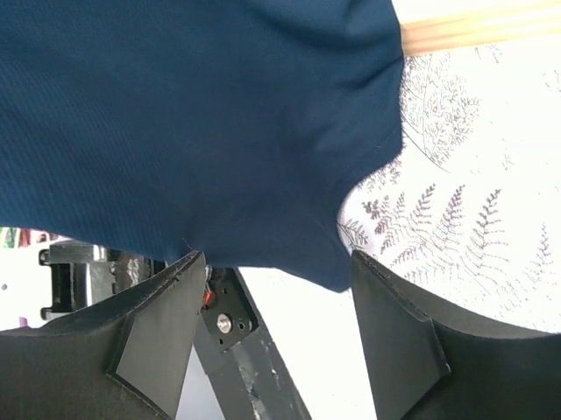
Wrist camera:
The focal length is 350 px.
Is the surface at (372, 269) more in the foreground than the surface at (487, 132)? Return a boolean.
True
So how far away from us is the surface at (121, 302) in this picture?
89 mm.
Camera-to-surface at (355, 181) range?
260 mm.
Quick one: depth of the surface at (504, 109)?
199 mm.
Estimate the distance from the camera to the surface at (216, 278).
367 mm.
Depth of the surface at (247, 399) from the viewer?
349 mm.
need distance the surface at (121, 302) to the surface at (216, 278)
283 mm.
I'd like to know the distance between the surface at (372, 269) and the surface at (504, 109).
152 mm.
